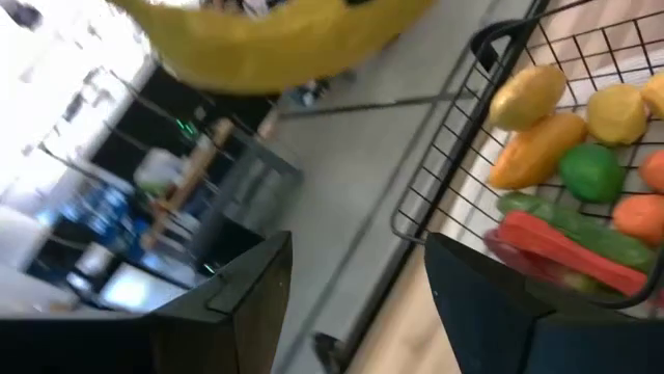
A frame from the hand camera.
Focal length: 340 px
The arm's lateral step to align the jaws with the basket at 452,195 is 16 centimeters to the right.
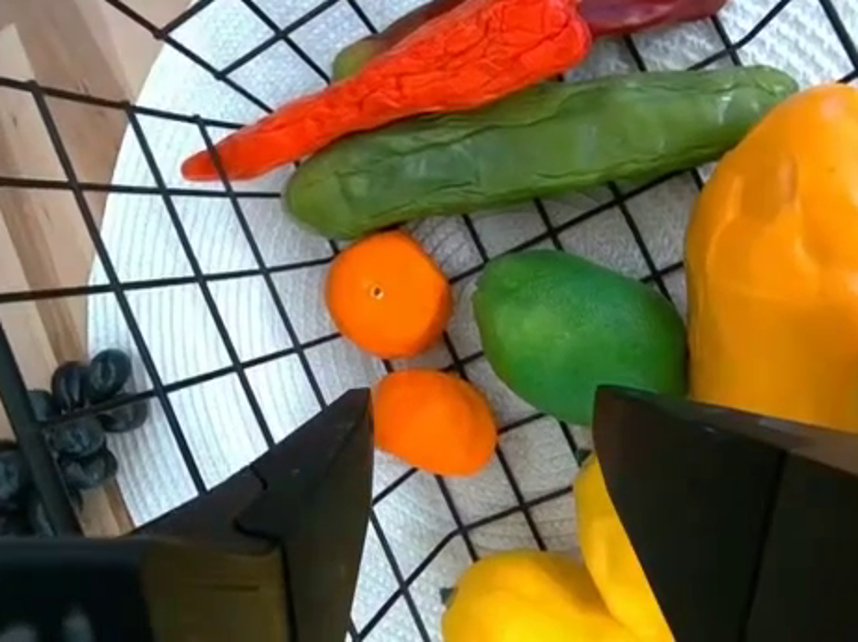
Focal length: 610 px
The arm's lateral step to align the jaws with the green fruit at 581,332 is 3 centimeters to the right.
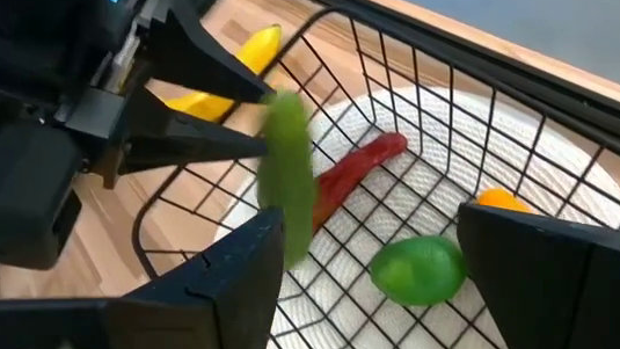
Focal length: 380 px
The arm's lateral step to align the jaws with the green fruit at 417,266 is 4 centimeters to the right.
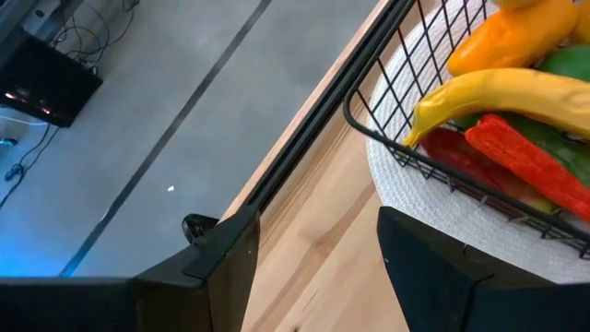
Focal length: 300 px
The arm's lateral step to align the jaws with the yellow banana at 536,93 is 17 centimeters to the right.
